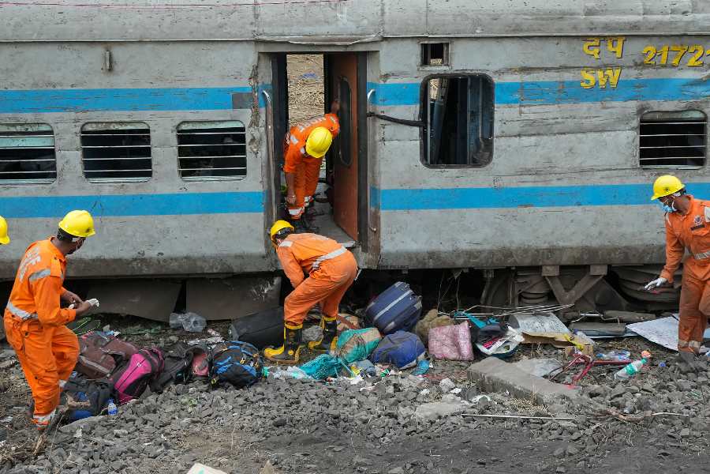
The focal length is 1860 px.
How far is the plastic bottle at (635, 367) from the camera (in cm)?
1760.9
